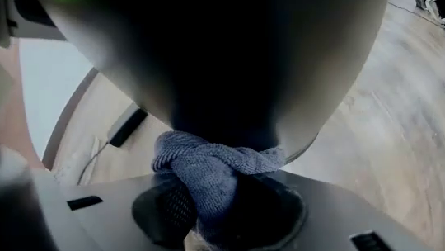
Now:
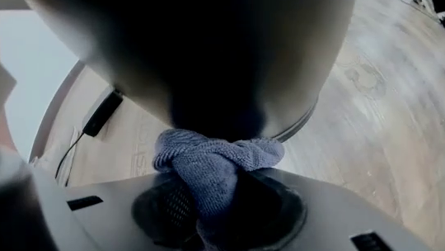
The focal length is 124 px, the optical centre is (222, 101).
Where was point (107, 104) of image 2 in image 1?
[133, 118]
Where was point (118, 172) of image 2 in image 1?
hidden
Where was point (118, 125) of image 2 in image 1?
[145, 139]
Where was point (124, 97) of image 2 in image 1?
[149, 113]
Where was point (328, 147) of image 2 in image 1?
[324, 162]
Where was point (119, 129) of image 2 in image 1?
[148, 142]
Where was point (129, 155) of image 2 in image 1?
hidden
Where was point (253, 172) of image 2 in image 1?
on the gripper
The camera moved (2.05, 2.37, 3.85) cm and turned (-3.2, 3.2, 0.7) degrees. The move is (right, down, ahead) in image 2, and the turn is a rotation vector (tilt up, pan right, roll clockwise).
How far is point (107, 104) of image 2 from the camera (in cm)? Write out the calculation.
Match in image 1: (133, 118)
Lens distortion: too large to triangulate
Depth by eye ≈ 20.4 cm
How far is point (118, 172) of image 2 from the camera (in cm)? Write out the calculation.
Match in image 1: hidden, so can't triangulate
Depth by eye ≈ 13.9 cm
